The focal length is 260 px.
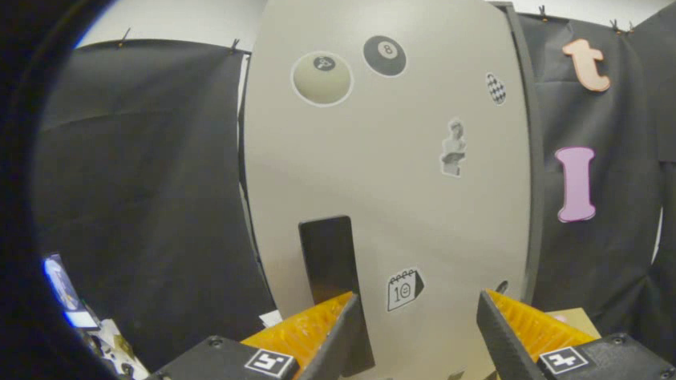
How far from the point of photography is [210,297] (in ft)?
3.030

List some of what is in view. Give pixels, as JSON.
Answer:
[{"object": "tall pale-grey shoe cabinet door", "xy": [388, 175]}]

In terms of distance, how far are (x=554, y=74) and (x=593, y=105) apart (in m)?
0.196

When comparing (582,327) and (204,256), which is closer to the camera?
(582,327)

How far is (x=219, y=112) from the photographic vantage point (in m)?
1.009

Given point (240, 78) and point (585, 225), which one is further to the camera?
point (240, 78)

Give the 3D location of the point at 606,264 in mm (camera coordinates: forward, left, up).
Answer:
(539, -1005, -345)

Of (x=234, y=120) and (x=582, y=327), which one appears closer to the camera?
(x=582, y=327)

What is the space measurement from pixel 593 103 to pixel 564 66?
19.1cm

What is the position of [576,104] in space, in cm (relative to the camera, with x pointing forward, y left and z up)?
(55.9, -79.7, 36.8)

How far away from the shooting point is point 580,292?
0.609m

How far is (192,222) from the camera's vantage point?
2.999 feet

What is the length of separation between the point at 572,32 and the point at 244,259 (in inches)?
69.93

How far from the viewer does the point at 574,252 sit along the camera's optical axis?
627 mm

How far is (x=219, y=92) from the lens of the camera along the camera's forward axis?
998 millimetres

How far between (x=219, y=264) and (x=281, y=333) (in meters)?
1.046

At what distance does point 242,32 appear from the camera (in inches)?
42.02

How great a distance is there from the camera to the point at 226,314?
95.8cm
